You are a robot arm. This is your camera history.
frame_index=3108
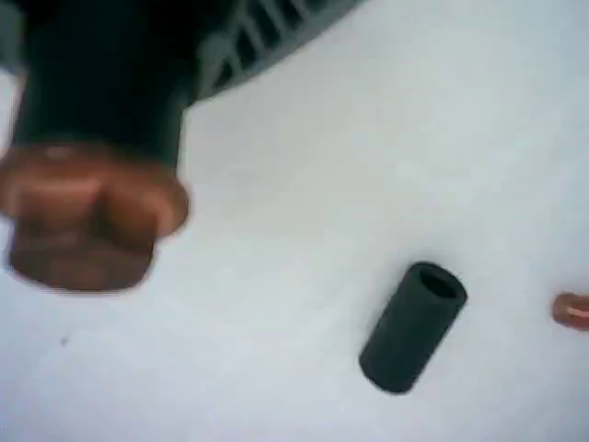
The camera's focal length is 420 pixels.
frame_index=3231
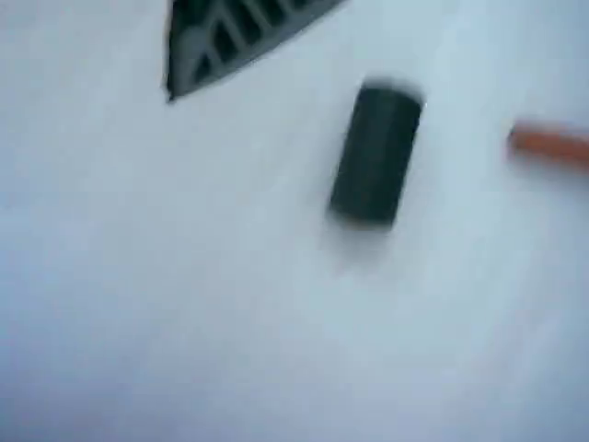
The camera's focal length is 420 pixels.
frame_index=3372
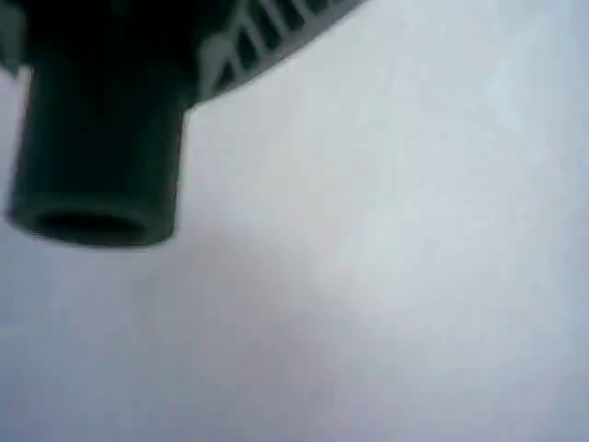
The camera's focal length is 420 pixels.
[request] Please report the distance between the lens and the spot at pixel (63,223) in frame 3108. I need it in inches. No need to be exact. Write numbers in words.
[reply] Two inches
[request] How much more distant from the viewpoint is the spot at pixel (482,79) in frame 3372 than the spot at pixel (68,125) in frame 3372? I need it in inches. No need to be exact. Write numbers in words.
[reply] Three inches
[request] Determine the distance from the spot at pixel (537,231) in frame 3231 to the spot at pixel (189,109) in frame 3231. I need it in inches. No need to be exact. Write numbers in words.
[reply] Eight inches
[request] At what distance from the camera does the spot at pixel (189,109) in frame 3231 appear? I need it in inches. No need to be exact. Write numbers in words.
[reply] Ten inches
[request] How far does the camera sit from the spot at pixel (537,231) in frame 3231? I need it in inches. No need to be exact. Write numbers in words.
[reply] Nine inches
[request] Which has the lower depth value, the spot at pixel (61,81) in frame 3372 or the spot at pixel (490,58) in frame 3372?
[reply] The spot at pixel (61,81) in frame 3372
